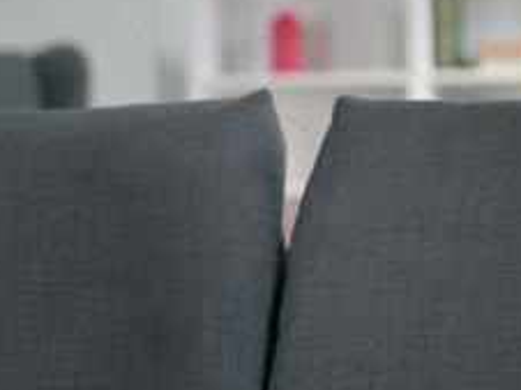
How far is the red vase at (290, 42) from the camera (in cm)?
490.2
